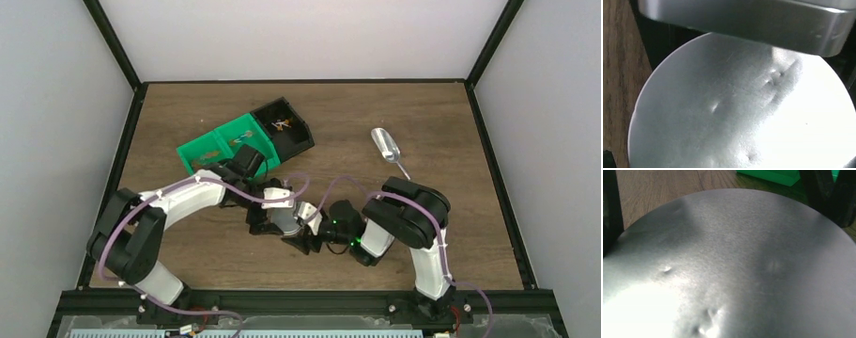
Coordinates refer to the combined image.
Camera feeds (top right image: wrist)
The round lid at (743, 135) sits 0.015 m from the gripper's fingertips.
